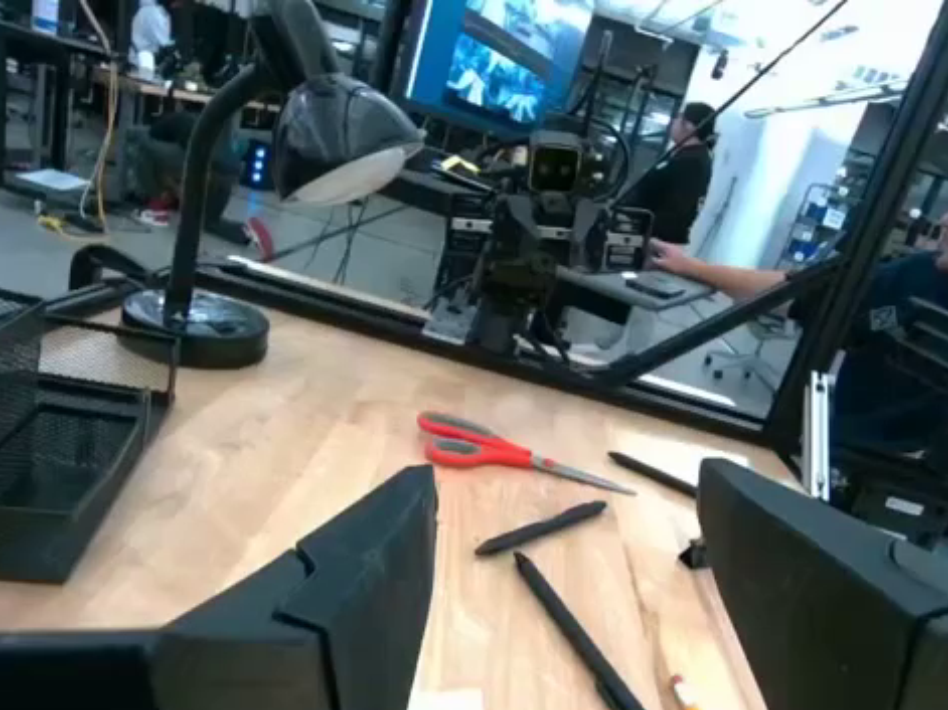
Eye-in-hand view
- TCP correction for the black pen at (584, 511): 2.0 inches to the right / 8.4 inches down
- the red-handled scissors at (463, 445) lateral position vs fingertips: 1.7 inches to the left
- remaining TCP advance to the black pen at (584, 511): 13.0 inches
- the orange pencil separation from fingertips: 11.6 inches
